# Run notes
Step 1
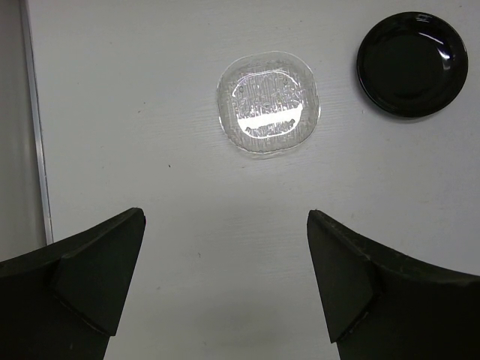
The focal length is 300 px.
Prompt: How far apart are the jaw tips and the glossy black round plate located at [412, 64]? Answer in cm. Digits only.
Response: 41.5

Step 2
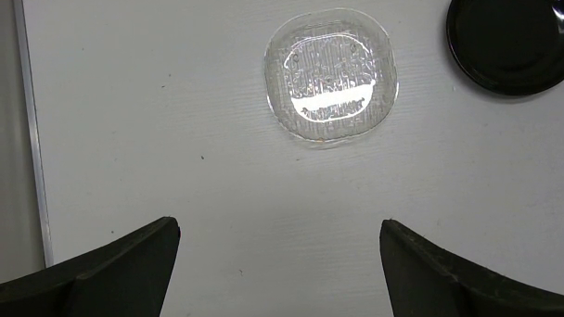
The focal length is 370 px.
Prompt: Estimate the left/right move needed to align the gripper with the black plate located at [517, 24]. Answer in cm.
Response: right by 25.4

